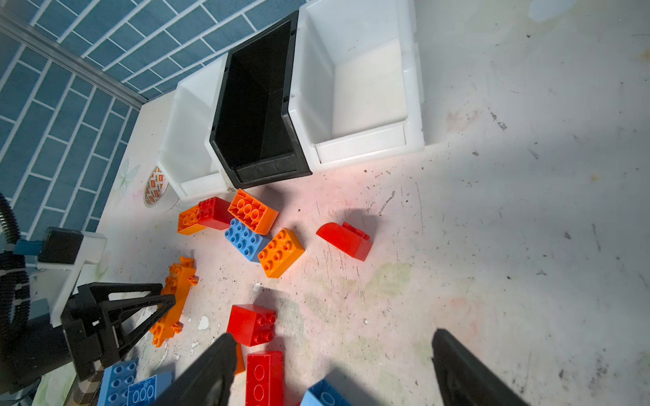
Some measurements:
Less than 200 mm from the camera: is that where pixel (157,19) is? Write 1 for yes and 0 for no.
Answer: 0
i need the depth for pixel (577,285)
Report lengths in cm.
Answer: 16.2 cm, roughly.
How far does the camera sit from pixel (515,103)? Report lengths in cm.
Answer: Close to 21.4 cm.
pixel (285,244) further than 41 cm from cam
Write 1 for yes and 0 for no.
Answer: 0
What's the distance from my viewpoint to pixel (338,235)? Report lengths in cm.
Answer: Pixel (338,235) sits about 22.3 cm away.
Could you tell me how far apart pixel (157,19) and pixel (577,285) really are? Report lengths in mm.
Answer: Roughly 713 mm in a straight line.
